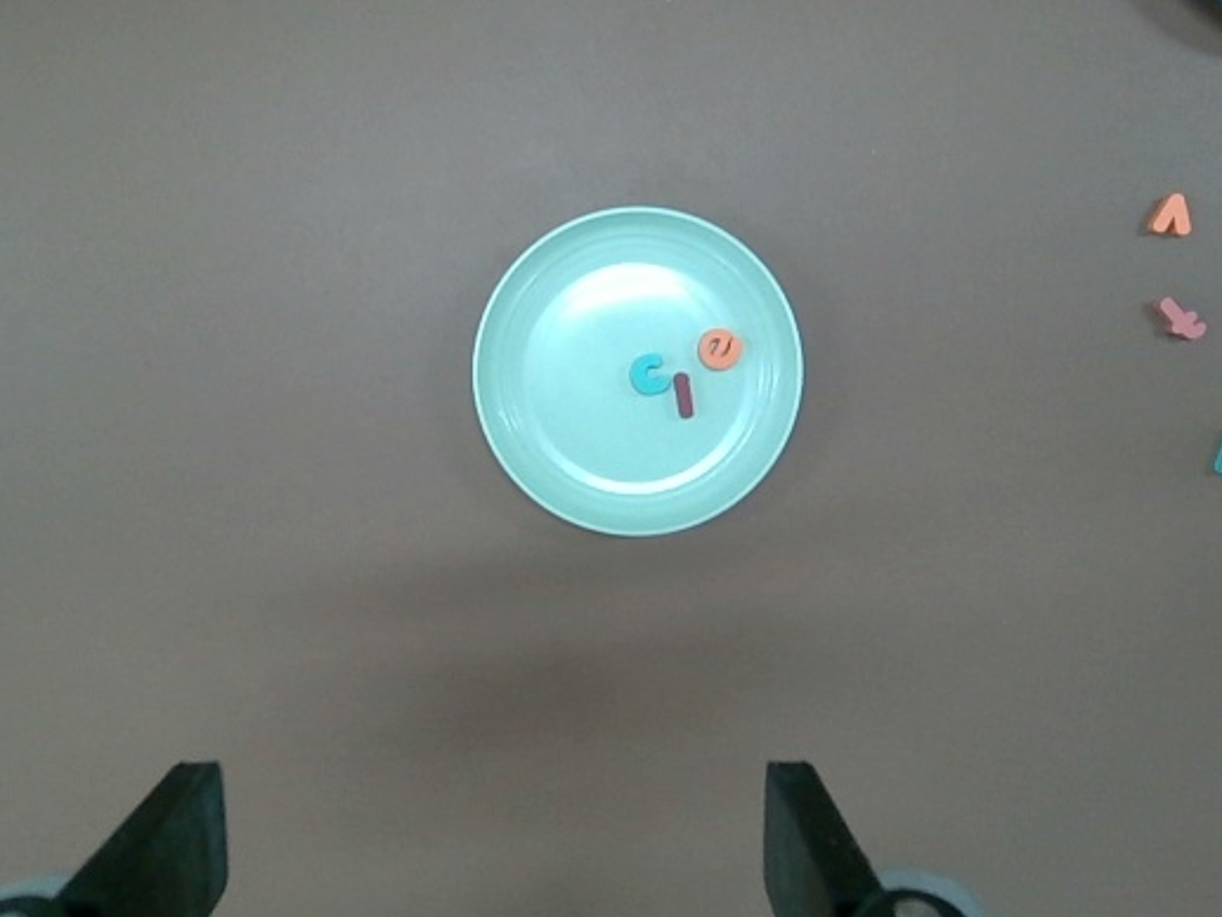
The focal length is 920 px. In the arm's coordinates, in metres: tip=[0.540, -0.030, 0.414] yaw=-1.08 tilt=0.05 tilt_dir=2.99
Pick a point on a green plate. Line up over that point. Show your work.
Green plate: at (570, 428)
Spot straight below the gripper: (561, 449)
Error right in the image: about 0.007 m
Error up in the image: about 0.012 m
Image right, in the arm's axes = (cos(yaw), sin(yaw)) = (cos(-1.08), sin(-1.08)) = (0.471, -0.882)
Image up, in the arm's axes = (-sin(yaw), cos(yaw)) = (0.882, 0.471)
Move = error right * image right + error up * image up = 0.007 * (0.471, -0.882) + 0.012 * (0.882, 0.471) = (0.014, -0.001) m
Target = tip + move = (0.540, -0.030) + (0.014, -0.001) = (0.554, -0.031) m
Distance to move = sqrt(0.014^2 + (-0.001)^2) = 0.014 m
Lined up before moving (within 0.02 m)? 0.014 < 0.02, so yes
